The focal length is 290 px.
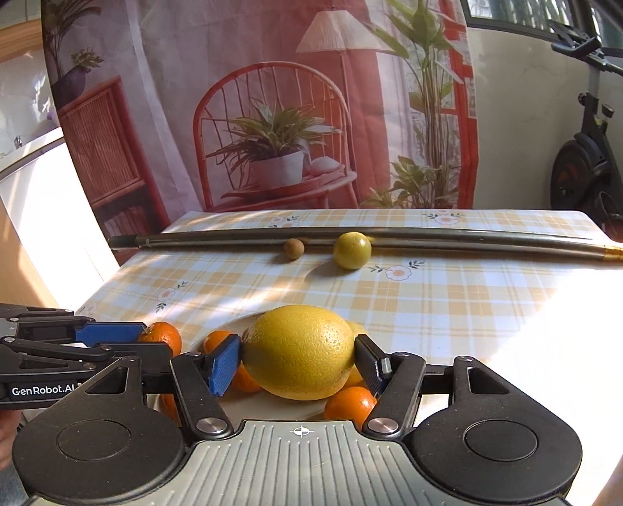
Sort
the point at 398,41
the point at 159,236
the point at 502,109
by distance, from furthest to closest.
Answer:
1. the point at 502,109
2. the point at 398,41
3. the point at 159,236

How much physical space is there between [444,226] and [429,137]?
0.531 meters

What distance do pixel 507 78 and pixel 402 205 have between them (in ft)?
2.913

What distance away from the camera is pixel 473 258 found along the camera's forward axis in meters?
0.323

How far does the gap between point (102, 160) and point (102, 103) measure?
5.91 inches

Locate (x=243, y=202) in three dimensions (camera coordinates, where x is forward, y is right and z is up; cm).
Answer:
(75.0, -14.5, 18.4)

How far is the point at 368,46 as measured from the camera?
58.0 cm

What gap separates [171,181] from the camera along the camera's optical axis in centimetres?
66.5

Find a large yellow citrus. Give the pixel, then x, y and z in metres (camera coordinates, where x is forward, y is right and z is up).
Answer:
(300, 352), at (0.123, 0.001, -0.035)

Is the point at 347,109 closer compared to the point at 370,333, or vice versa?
the point at 370,333

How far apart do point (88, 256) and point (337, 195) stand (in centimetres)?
111.0

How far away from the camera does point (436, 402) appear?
182 millimetres

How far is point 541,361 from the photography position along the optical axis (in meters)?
0.186

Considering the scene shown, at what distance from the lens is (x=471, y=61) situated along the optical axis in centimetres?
63.8

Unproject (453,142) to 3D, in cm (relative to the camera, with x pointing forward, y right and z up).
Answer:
(78.0, 50.3, 42.0)

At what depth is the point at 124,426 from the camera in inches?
1.92

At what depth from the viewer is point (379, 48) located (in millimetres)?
589

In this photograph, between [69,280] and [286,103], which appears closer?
[286,103]
